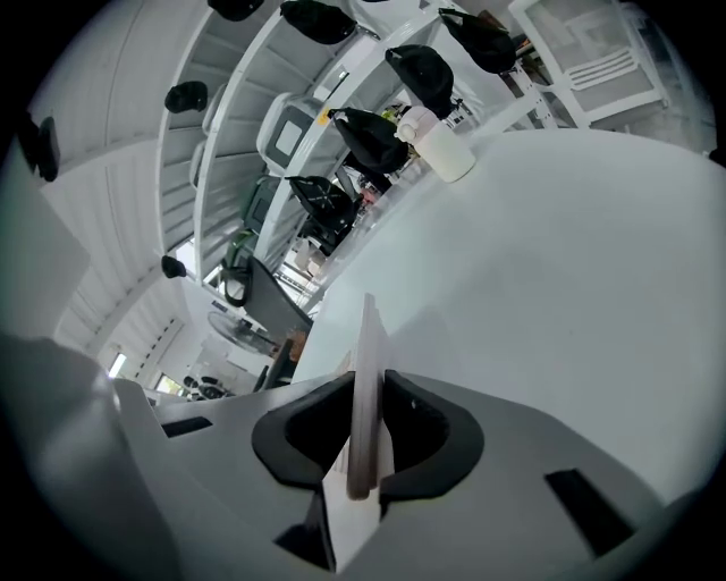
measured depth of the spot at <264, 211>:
74.9 cm
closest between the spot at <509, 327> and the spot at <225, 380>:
The spot at <509, 327>
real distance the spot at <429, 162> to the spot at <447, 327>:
28.9 cm
